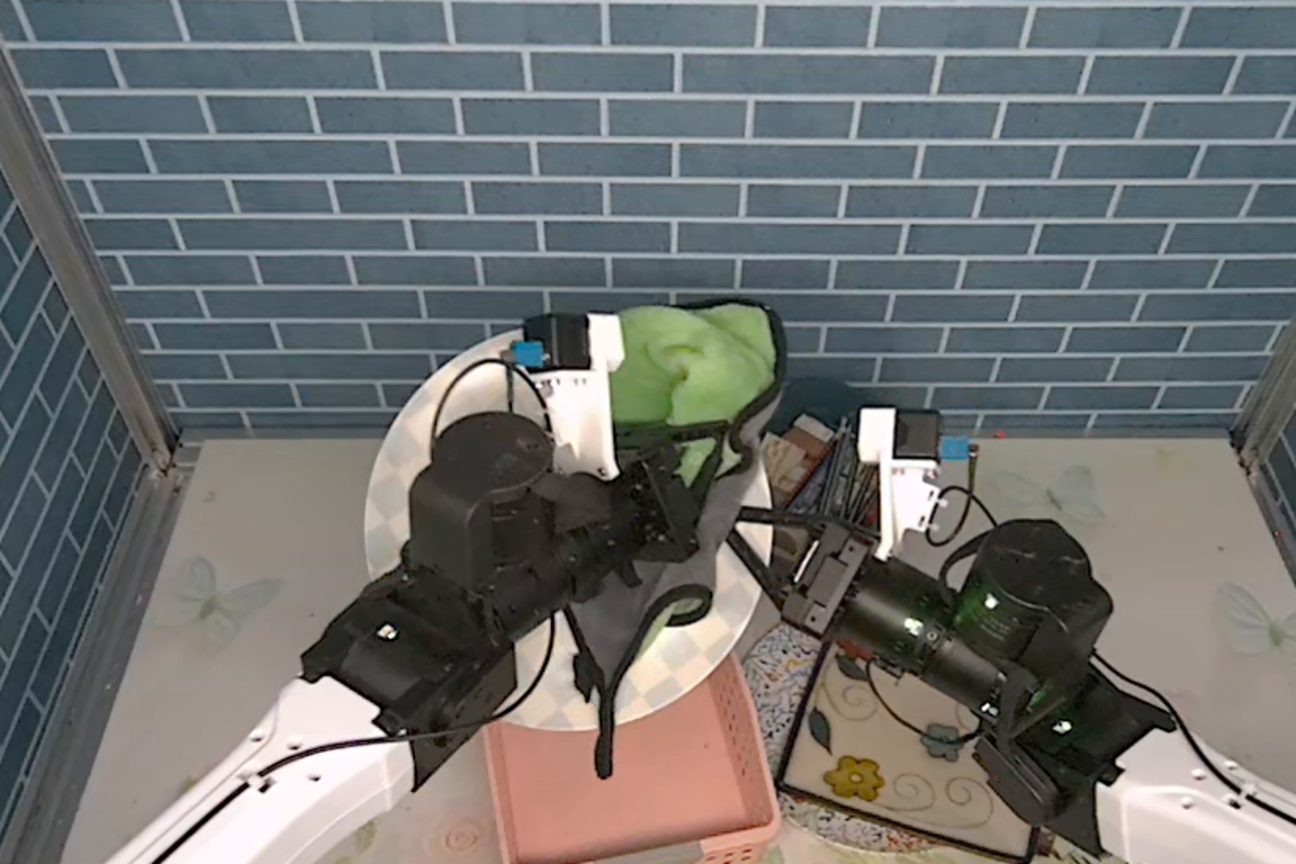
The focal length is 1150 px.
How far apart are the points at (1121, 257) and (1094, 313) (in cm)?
6.9
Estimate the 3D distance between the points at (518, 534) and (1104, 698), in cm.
33.4
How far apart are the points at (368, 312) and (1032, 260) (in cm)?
64.5
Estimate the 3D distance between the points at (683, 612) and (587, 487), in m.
0.108
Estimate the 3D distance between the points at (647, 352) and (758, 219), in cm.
41.5
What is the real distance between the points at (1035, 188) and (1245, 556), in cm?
43.0
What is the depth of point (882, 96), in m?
0.972
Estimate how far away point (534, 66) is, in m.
0.953
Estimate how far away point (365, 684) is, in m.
0.531
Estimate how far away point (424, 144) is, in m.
1.009
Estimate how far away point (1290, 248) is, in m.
1.096
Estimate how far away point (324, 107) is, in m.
0.982
